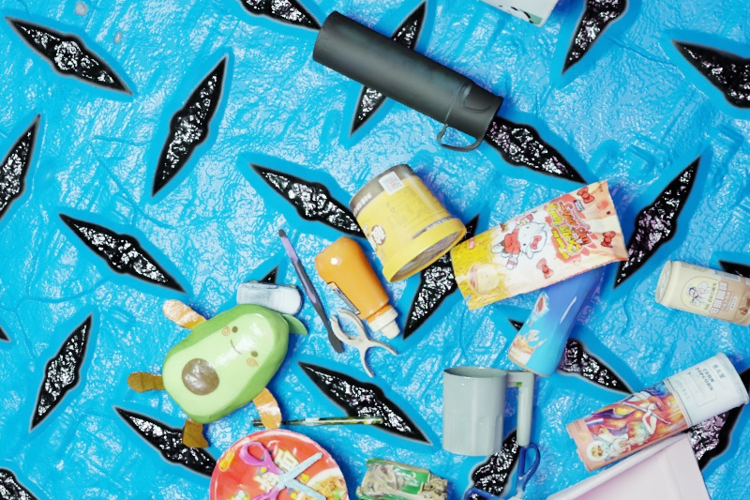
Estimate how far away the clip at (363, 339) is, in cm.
115.9
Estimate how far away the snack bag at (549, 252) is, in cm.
106.7
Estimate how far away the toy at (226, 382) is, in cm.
116.3
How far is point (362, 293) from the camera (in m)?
1.10
